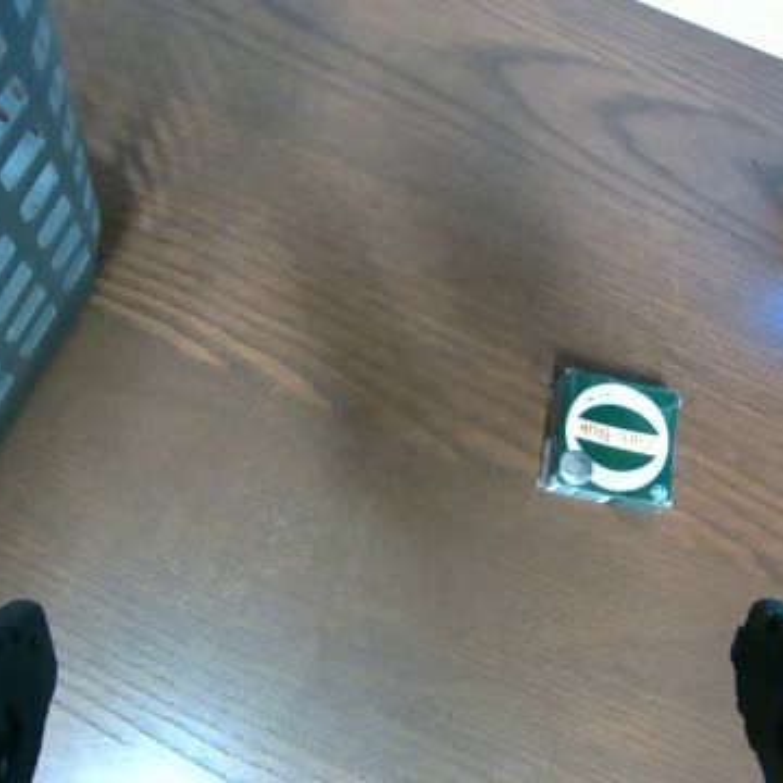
teleop here, will the green Zam-Buk box fit between the pads at 42 mm open? (Y/N) N.
